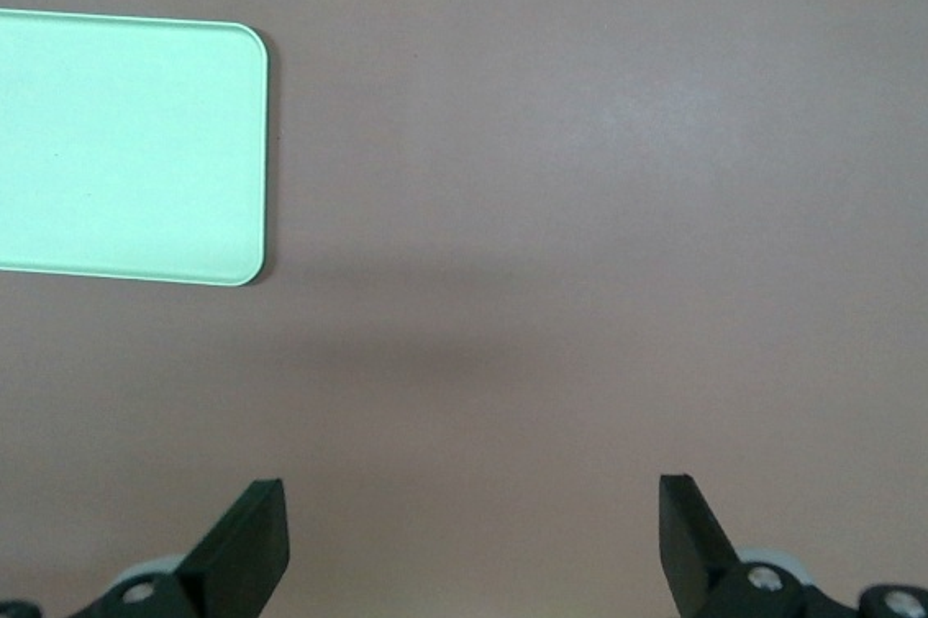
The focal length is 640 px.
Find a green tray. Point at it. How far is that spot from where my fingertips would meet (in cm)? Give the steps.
Where the fingertips would meet: pixel (473, 486), depth ≈ 16.4 cm
Green tray: pixel (127, 122), depth ≈ 64.7 cm
Ahead = object depth - fingertip depth = 64.7 - 16.4 = 48.3 cm
Right of the fingertips ≈ -38.9 cm
Down from the fingertips ≈ -19.7 cm
Distance = sqrt(ahead^2 + right^2 + down^2) = sqrt(48.3^2 + (-38.9)^2 + (-19.7)^2) = 65.1 cm
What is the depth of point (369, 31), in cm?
63.1
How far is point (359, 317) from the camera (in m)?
0.666
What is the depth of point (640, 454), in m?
0.672
